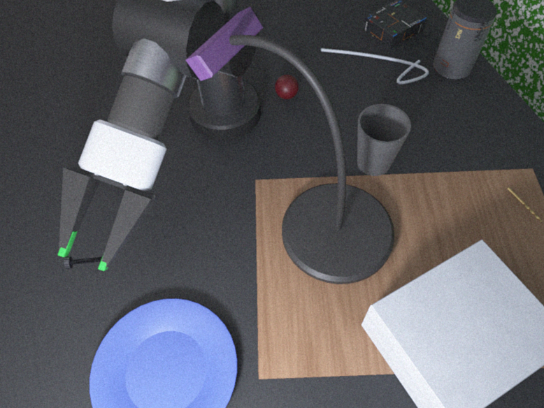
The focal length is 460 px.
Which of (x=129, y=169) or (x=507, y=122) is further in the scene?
(x=507, y=122)

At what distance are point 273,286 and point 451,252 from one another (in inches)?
9.70

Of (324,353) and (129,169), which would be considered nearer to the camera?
(129,169)

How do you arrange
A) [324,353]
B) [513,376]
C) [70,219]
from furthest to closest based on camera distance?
[324,353] → [70,219] → [513,376]

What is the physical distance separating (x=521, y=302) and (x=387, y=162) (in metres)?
0.252

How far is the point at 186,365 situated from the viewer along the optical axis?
1.792ft

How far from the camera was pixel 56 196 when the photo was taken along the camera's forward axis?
2.245 ft

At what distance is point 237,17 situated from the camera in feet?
1.557

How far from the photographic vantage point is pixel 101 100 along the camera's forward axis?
0.788 metres

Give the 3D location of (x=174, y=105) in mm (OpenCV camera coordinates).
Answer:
(-166, -167, 777)

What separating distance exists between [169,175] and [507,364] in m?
0.505

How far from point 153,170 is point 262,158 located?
0.737ft

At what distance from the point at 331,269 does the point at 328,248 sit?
0.030m

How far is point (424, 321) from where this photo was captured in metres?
0.497

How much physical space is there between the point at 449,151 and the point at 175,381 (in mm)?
516

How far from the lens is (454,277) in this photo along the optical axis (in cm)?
52.2

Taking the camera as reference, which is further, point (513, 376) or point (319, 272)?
point (319, 272)

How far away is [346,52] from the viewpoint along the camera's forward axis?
2.728 ft

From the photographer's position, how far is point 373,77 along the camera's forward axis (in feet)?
2.627

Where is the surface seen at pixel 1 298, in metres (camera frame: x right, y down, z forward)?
(-0.356, 0.125, 0.601)

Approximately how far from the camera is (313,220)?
24.83 inches

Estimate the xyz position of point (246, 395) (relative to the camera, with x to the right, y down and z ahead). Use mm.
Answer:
(-30, 222, 531)

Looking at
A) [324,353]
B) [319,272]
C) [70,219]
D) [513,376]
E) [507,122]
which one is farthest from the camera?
[507,122]
